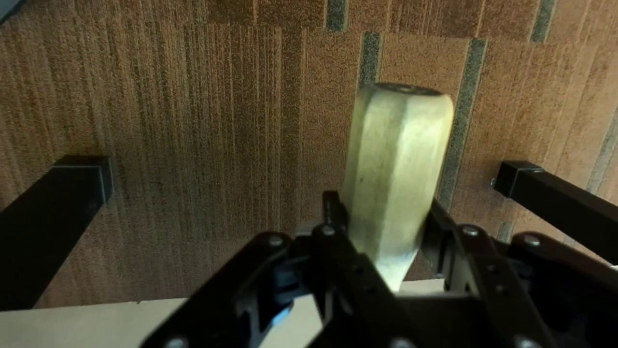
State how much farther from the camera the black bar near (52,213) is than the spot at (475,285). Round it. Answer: 0.59 m.
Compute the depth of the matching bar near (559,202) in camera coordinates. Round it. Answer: 1.00 m.
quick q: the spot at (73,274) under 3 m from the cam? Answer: Yes.
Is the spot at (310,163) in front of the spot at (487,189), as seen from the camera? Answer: Yes.
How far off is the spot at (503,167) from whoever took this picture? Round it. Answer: 1.20 m.
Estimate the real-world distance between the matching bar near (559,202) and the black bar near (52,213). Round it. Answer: 1.24 m.
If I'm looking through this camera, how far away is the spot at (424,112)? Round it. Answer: 0.12 m.
